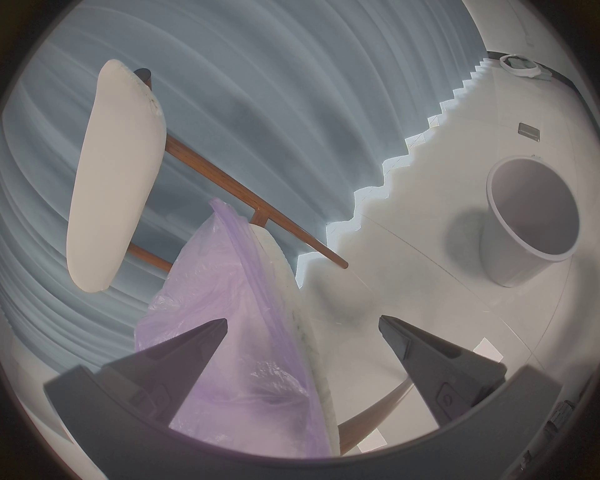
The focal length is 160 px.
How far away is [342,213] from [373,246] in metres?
0.172

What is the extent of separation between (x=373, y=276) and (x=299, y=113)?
0.584 metres

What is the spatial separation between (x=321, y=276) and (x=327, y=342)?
0.255m

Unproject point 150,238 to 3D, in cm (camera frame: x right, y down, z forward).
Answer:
(-46.4, -0.5, 39.0)

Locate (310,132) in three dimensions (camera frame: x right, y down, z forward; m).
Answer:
(0.034, -0.365, 0.484)

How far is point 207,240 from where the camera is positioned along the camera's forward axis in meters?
0.198

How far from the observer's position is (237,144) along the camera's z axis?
0.418 meters

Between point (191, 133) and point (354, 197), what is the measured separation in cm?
65.5

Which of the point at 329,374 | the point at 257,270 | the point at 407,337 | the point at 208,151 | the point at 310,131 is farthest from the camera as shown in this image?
the point at 310,131

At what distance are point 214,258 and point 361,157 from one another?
0.575 meters

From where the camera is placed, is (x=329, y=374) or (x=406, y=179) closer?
(x=329, y=374)

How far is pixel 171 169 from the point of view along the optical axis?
35.9 cm

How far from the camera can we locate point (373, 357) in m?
0.370

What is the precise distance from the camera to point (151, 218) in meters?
0.370

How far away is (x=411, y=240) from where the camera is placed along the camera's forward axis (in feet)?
1.527

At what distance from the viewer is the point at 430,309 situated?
33.9 centimetres

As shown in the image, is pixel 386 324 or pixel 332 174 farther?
pixel 332 174

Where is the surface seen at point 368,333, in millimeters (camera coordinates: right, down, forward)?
(202, 276, 419)

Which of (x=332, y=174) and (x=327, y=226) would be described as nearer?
(x=332, y=174)

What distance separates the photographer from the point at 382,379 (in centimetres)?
32.0

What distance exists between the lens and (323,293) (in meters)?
0.596

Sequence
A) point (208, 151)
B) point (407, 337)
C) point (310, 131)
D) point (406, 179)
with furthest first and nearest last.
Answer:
point (406, 179), point (310, 131), point (208, 151), point (407, 337)

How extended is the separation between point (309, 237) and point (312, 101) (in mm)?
424
